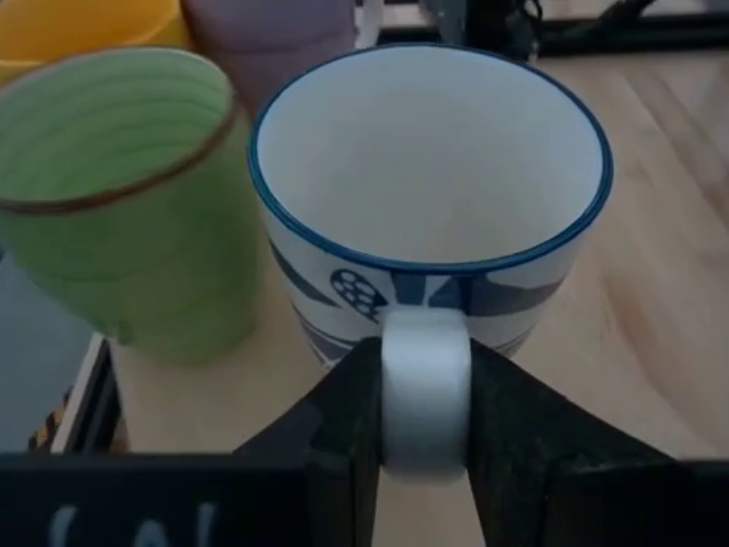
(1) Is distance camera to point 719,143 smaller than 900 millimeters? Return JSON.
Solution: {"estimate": true}
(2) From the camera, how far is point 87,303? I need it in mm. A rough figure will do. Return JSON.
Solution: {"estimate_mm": 158}
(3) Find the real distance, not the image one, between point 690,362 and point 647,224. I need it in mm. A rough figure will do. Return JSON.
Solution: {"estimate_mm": 148}
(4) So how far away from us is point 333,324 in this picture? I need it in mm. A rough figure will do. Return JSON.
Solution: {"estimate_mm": 120}
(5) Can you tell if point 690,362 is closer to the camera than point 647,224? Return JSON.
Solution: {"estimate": true}
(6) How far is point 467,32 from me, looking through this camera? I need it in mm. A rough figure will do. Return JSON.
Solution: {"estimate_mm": 649}
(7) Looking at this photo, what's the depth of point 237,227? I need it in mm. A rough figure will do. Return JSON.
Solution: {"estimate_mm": 170}
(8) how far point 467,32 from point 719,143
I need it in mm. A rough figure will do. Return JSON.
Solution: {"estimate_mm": 333}
